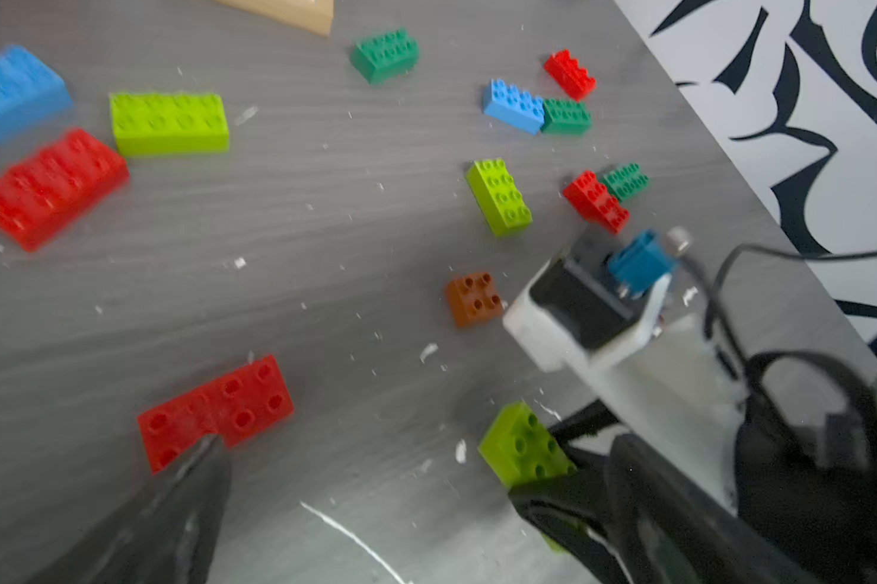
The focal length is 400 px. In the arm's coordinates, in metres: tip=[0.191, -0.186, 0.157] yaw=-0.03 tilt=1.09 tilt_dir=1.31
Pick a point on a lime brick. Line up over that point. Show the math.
Lime brick: pixel (157, 123)
Spot straight below the gripper: (303, 486)
Offset right in the picture ≈ -0.121 m
Offset up in the picture ≈ 0.182 m
Picture right, in the arm's axes = (cos(yaw), sin(yaw)) = (cos(-0.03), sin(-0.03)) = (1.000, -0.030)
Picture up, in the arm's axes = (-sin(yaw), cos(yaw)) = (0.030, 1.000)
Move = offset right × picture right + offset up × picture up = -0.121 × (1.000, -0.030) + 0.182 × (0.030, 1.000) = (-0.116, 0.186) m
Goal = tip + move = (0.191, -0.186) + (-0.116, 0.186) = (0.075, 0.000) m
Length of the move = √((-0.116)² + 0.186²) = 0.219 m
Lined up before moving (within 0.02 m)? 0.219 ≥ 0.02, so no
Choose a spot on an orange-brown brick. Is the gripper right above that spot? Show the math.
Orange-brown brick: pixel (473, 298)
Spot straight below the gripper: (303, 486)
Offset right in the picture ≈ 0.100 m
Offset up in the picture ≈ 0.107 m
Picture right, in the arm's axes = (cos(yaw), sin(yaw)) = (cos(-0.03), sin(-0.03)) = (1.000, -0.030)
Picture up, in the arm's axes = (-sin(yaw), cos(yaw)) = (0.030, 1.000)
Move = offset right × picture right + offset up × picture up = 0.100 × (1.000, -0.030) + 0.107 × (0.030, 1.000) = (0.103, 0.104) m
Goal = tip + move = (0.191, -0.186) + (0.103, 0.104) = (0.294, -0.082) m
Length of the move = √(0.103² + 0.104²) = 0.146 m
Lined up (within 0.02 m)? 0.146 ≥ 0.02, so no
